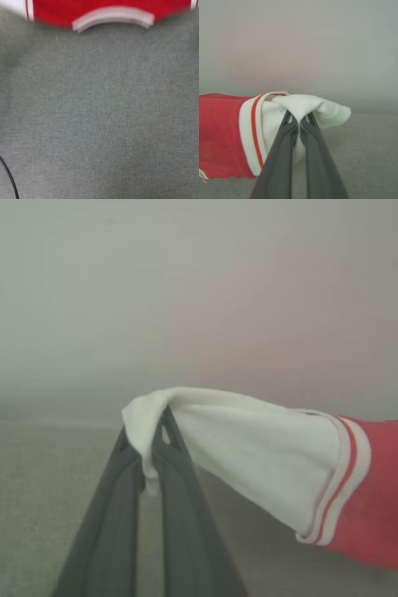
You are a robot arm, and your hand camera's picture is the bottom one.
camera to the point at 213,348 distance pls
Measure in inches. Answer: Approximately 16.0 inches.
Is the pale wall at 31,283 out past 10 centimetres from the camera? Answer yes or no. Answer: yes
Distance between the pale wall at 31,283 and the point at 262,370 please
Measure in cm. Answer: About 35.3 centimetres.
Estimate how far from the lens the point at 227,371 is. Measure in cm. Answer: That's 43.3 centimetres.
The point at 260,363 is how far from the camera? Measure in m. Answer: The camera is 0.428 metres from the point at 260,363.
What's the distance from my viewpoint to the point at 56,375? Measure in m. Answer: The point at 56,375 sits about 0.415 metres away.
